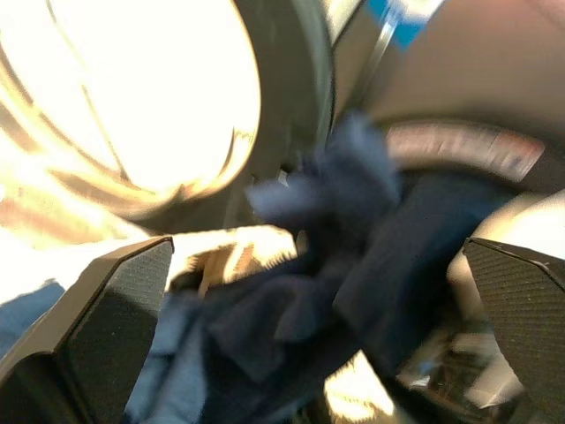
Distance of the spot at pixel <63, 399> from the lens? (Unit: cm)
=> Maybe 6.2 centimeters.
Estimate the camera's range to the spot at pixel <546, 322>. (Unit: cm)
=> Somewhere near 7.7 centimeters.
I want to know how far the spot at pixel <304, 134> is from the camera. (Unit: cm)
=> I'd estimate 31.3 centimeters.
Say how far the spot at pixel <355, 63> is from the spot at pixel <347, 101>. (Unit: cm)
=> They're about 3.4 centimeters apart.
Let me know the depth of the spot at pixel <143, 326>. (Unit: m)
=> It's roughly 0.090 meters from the lens.
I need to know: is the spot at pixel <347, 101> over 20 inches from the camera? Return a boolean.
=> false
